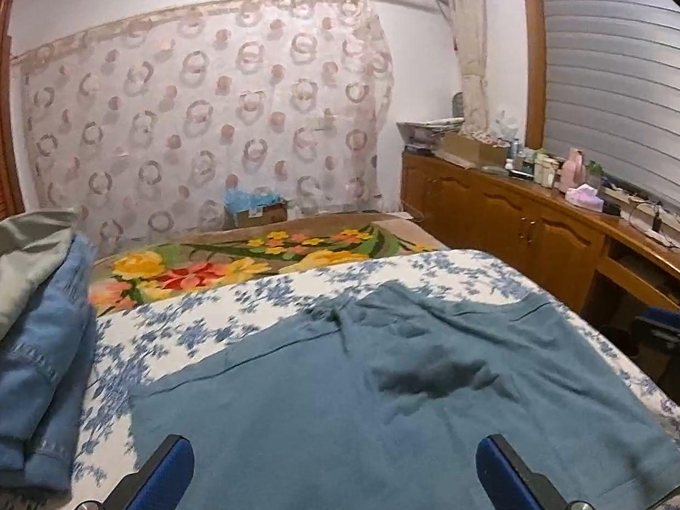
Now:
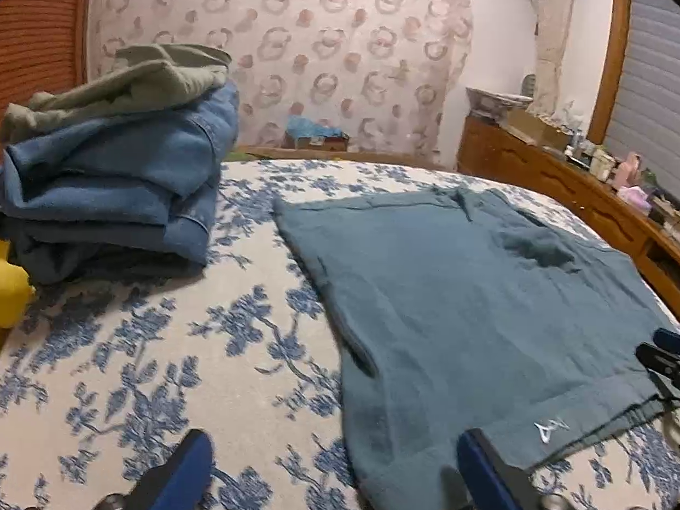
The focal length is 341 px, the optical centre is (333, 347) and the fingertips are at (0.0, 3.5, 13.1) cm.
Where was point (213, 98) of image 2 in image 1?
[44, 298]
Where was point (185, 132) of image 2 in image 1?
[11, 371]
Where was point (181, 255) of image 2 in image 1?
[44, 487]
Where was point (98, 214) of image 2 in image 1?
out of view
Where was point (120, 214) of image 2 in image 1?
out of view
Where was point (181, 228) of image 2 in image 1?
[37, 464]
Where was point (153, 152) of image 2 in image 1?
out of view
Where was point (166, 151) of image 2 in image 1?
out of view
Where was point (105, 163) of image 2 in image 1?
out of view
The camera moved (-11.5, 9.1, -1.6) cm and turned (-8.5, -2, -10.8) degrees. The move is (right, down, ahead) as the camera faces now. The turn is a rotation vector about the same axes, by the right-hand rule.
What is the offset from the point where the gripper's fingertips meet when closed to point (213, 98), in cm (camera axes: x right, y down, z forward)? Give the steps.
In image 1: (44, 298)
Lens distortion: too large to triangulate
Depth by eye ≈ 21.0 cm
Right of the camera ≈ -9.9 cm
Down from the camera ≈ -20.4 cm
From the fingertips = (right, down, depth) - fingertips = (-9.9, -20.4, 21.0) - (0.0, 3.5, 13.1) = (-9.9, -23.9, 7.9) cm
Is that point where the fingertips would close? no
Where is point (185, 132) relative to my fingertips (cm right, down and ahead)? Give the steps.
In image 1: (11, 371)
Lens distortion: too large to triangulate
Depth by eye ≈ 17.1 cm
Right of the camera ≈ -9.5 cm
Down from the camera ≈ -13.8 cm
From the fingertips = (right, down, depth) - fingertips = (-9.5, -13.8, 17.1) - (0.0, 3.5, 13.1) = (-9.5, -17.3, 4.0) cm
Is that point where the fingertips would close? no
